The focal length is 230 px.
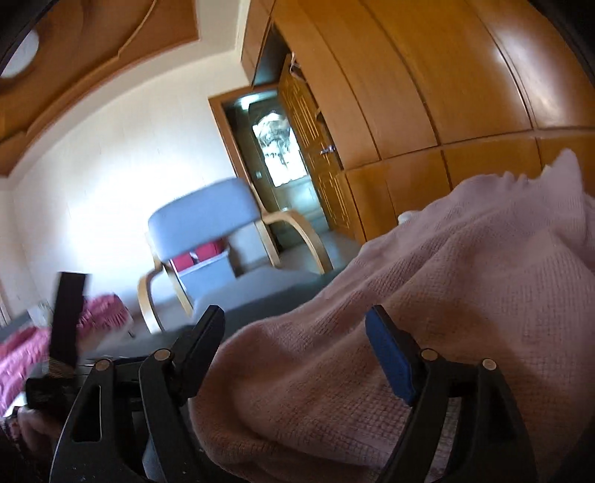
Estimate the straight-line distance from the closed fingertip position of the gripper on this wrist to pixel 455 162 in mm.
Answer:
702

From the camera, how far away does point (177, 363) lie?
6.4 cm

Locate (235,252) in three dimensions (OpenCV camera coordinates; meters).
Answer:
(-0.612, 0.049, 2.414)

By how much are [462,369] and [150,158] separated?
8.957 ft

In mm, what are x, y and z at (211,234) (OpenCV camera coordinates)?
(-306, -50, 831)

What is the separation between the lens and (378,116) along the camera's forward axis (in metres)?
0.768

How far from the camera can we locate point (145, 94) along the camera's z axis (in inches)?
71.40

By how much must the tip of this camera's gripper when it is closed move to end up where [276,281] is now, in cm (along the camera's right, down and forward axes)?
(-5.1, 6.8, 57.3)

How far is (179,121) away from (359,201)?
6.991ft

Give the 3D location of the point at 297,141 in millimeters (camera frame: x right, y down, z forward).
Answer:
(59, -1207, 2407)

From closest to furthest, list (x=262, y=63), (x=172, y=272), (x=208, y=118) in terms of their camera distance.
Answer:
(x=172, y=272)
(x=262, y=63)
(x=208, y=118)

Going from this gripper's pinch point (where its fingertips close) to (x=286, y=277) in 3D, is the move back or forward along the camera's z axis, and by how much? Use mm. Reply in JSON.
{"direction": "forward", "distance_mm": 575}

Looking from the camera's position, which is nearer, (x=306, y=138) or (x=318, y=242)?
(x=318, y=242)

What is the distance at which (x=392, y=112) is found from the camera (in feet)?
2.237

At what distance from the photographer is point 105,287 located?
2059 millimetres

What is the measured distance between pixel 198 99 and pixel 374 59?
7.206 feet

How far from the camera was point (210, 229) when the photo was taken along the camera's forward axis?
829mm

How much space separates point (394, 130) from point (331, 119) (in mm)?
488

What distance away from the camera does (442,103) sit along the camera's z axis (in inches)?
18.06

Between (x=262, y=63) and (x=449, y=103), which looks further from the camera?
(x=262, y=63)

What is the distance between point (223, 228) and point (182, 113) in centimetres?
206.9

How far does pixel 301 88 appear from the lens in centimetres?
168.4

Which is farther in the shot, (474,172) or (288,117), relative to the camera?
(288,117)

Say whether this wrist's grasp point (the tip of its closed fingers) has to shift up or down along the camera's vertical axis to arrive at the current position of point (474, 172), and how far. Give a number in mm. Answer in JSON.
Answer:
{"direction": "up", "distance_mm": 253}

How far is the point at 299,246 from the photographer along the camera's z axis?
2.605 m

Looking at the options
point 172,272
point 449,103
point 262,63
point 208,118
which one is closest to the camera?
point 449,103

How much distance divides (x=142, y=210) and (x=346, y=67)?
233.0 centimetres
